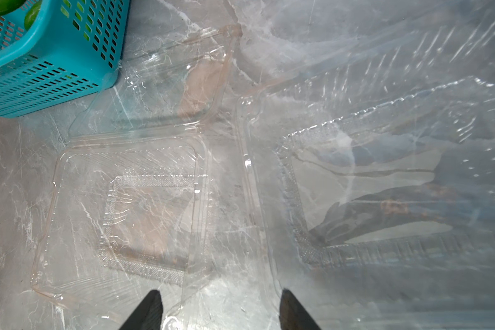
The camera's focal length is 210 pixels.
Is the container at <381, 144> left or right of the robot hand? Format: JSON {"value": "right"}
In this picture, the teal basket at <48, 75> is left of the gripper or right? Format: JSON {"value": "left"}
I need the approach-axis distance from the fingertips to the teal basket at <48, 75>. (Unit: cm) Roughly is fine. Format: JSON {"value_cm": 22}
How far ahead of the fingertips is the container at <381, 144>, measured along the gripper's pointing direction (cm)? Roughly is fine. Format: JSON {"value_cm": 9}
